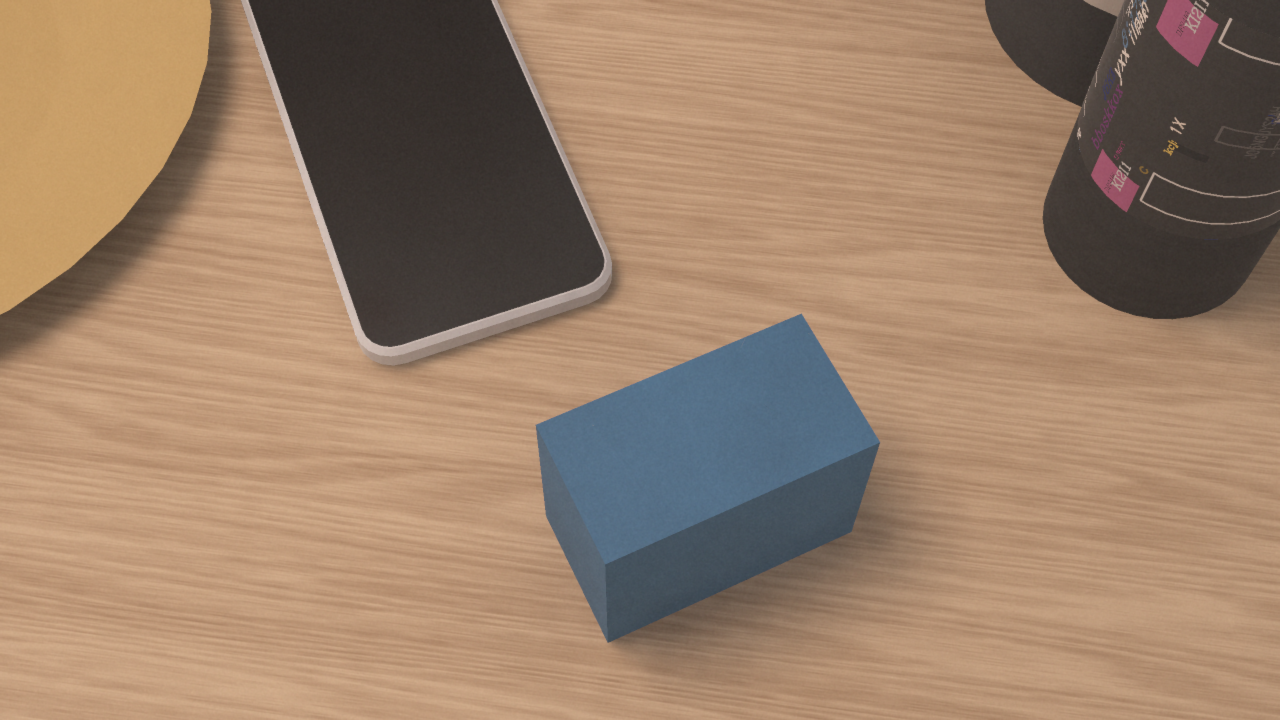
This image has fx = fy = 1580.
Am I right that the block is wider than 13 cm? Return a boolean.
False
